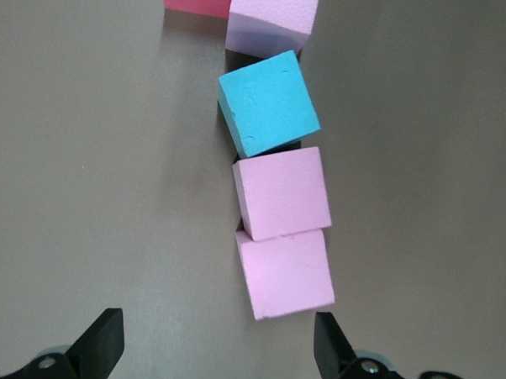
1. How far apart sideways are the gripper tips and the pink block at 286,268, and in what direction?
Lining my fingers up with the pink block at 286,268 takes a sideways move of 45 mm right.
2. Which do the jaws come closer to, the light blue foam cube at 264,97 or the lilac-pink block at 266,28?
The jaws are nearer to one of the light blue foam cube at 264,97 and the lilac-pink block at 266,28, namely the light blue foam cube.
3. From the fingertips, how far forward (along the gripper axis) is the pink block at 286,268?
The gripper's remaining advance to be level with the pink block at 286,268 is 81 mm.
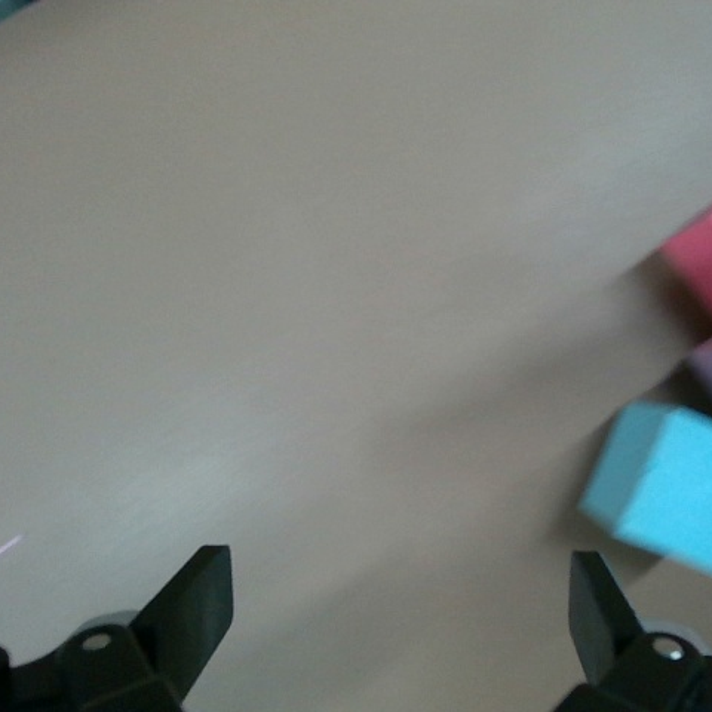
4. How far apart sideways are the gripper tips and the light blue block at 681,488, and in what direction?
Lining my fingers up with the light blue block at 681,488 takes a sideways move of 121 mm right.
5. From the fingertips, how far forward (along the gripper axis) is the light blue block at 681,488?
The gripper's remaining advance to be level with the light blue block at 681,488 is 96 mm.
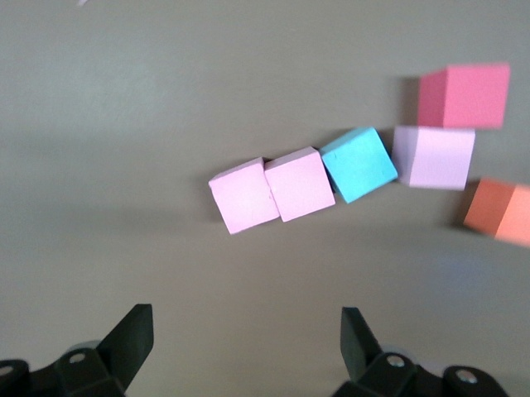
6. How far apart sideways are the gripper tips and the pink block at 460,95, and in what direction?
Lining my fingers up with the pink block at 460,95 takes a sideways move of 204 mm right.
7. From the fingertips, how far forward (along the gripper axis) is the light blue foam cube at 358,163?
The gripper's remaining advance to be level with the light blue foam cube at 358,163 is 181 mm.
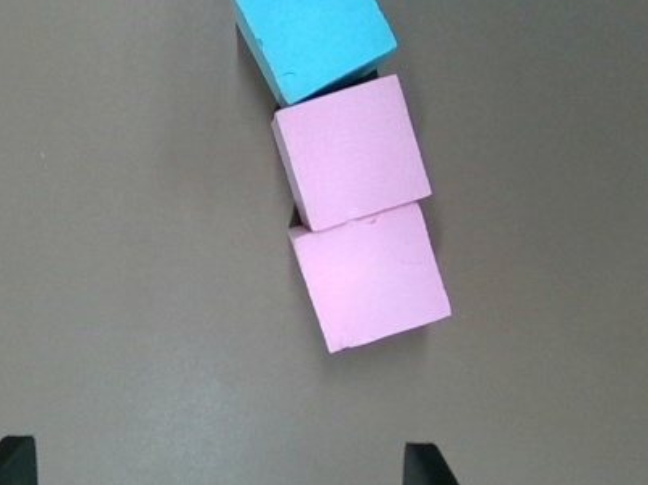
8. How far apart sideways are the gripper tips and the light blue foam cube at 310,18, and in what direction?
Lining my fingers up with the light blue foam cube at 310,18 takes a sideways move of 34 mm right.
9. From the fingertips, how far forward (along the gripper axis) is the pink block at 371,273?
The gripper's remaining advance to be level with the pink block at 371,273 is 142 mm.
